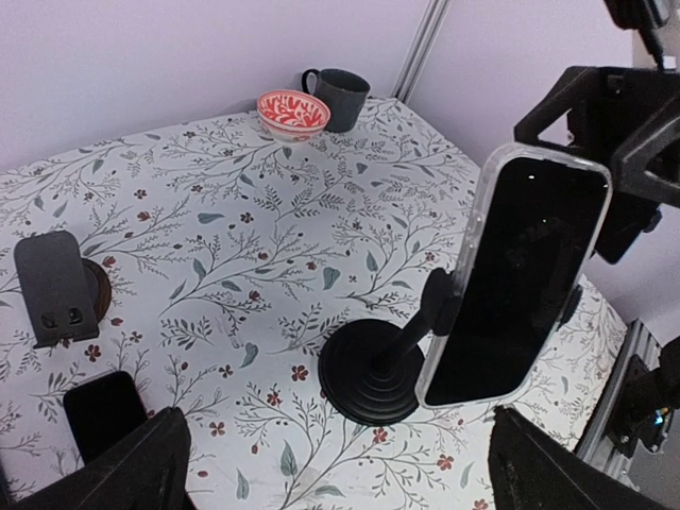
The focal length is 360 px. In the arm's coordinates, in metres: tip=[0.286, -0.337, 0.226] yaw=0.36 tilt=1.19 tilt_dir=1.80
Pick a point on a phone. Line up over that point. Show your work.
Phone: pixel (542, 201)
Going straight down, the gripper lands at: (258, 483)
Error right in the picture ≈ 0.077 m
Error up in the picture ≈ 0.081 m
Picture right, in the arm's axes = (cos(yaw), sin(yaw)) = (cos(0.36), sin(0.36)) = (0.936, 0.352)
Picture up, in the arm's axes = (-sin(yaw), cos(yaw)) = (-0.352, 0.936)
Move = error right · picture right + error up · picture up = 0.077 · (0.936, 0.352) + 0.081 · (-0.352, 0.936) = (0.044, 0.103) m
New position = tip + move = (0.286, -0.337) + (0.044, 0.103) = (0.330, -0.234) m
Distance to move = √(0.044² + 0.103²) = 0.112 m
Lined up already (within 0.02 m)? 0.112 ≥ 0.02, so no
